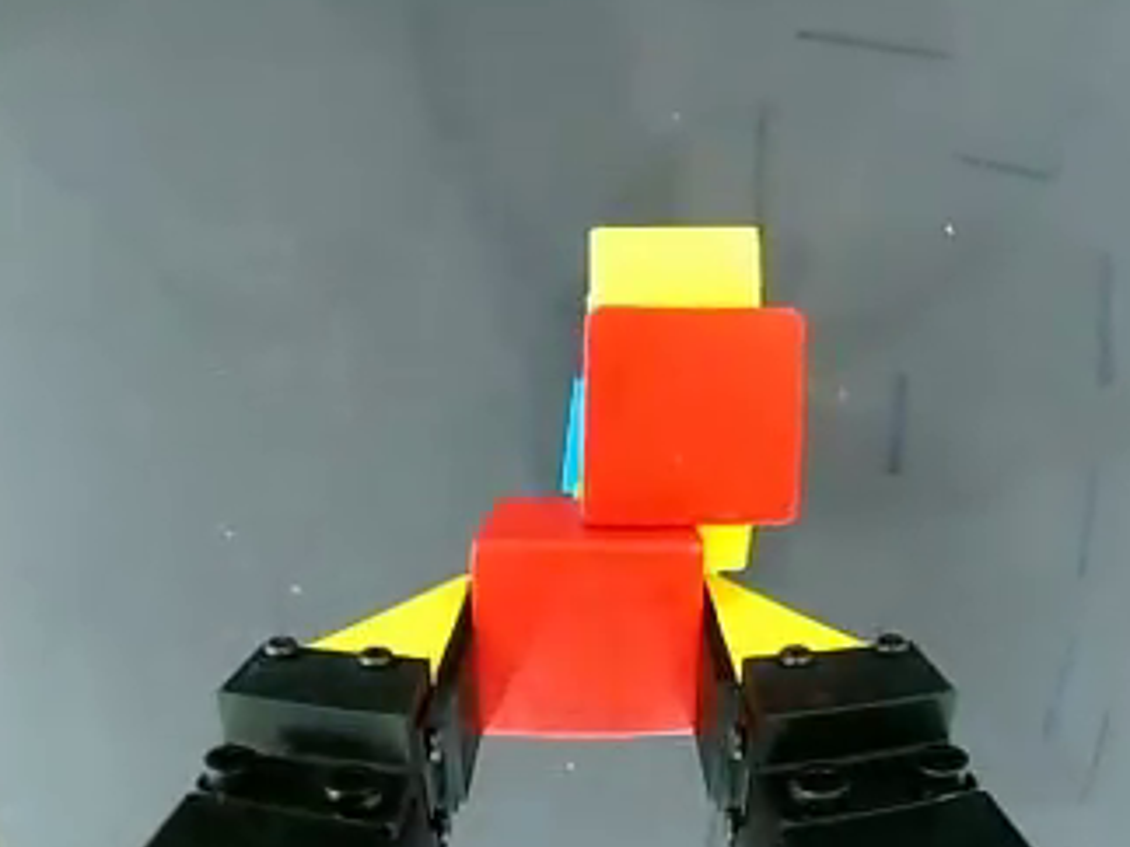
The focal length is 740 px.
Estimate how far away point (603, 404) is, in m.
0.097
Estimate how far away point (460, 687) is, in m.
0.086
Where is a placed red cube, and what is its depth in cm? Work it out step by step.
Location: (694, 407)
Opposite edges: (585, 418), (806, 418)
Apparent size = 806 − 585 = 221 px
Actual size ≈ 3.0 cm
Distance from the camera = focal length × actual size ÷ apparent size = 740 × 3.0 ÷ 221 = 10.0 cm
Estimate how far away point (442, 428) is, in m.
0.213
